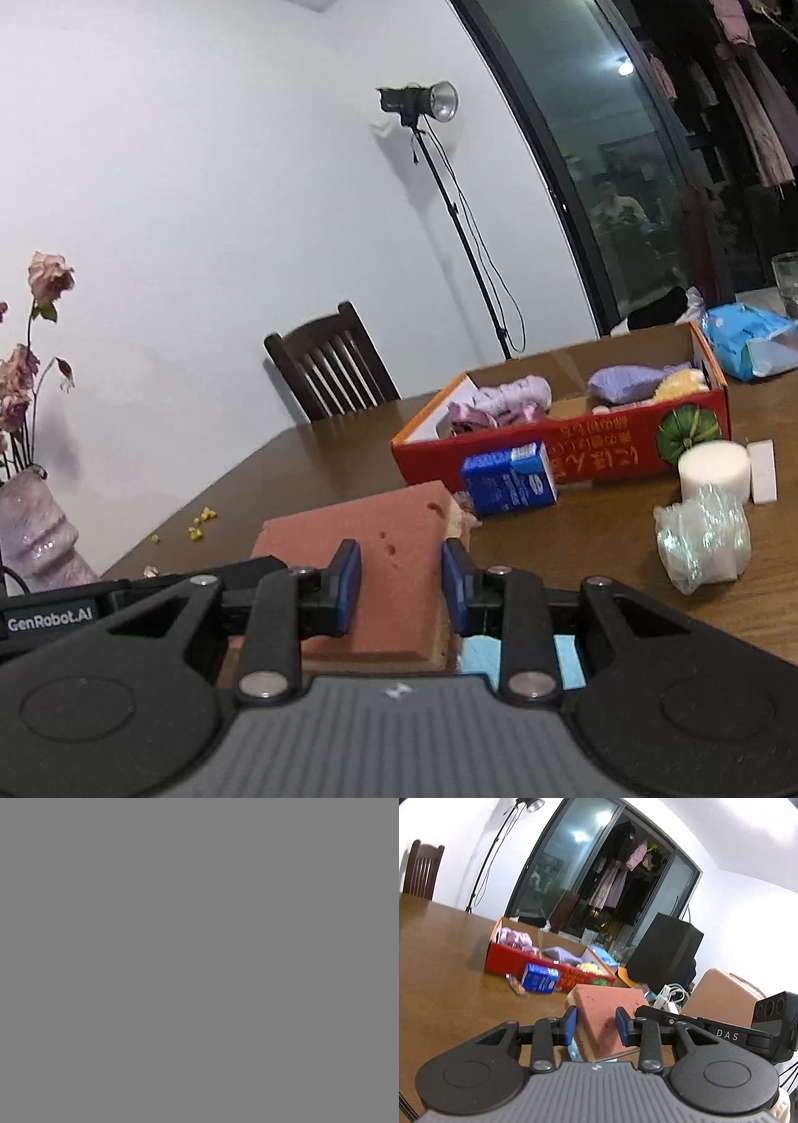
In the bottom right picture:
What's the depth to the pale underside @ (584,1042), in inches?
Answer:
5.4 inches
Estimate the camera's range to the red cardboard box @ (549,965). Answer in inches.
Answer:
15.7 inches
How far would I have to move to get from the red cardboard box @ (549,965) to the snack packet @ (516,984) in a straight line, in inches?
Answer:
3.3 inches
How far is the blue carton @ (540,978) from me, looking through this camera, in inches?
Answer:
14.6 inches
